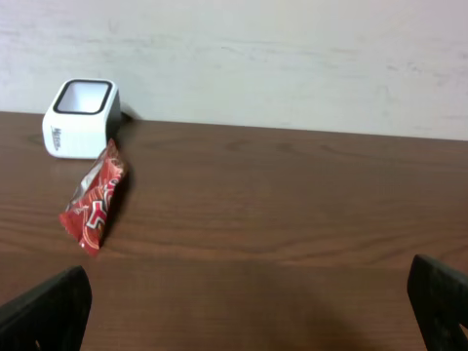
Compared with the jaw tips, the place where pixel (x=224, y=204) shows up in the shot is higher.
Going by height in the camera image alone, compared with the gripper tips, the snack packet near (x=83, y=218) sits higher.
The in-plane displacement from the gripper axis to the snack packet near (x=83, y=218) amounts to 16.1 cm to the left and 10.1 cm down.
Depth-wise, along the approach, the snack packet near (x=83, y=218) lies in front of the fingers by 19.7 cm.
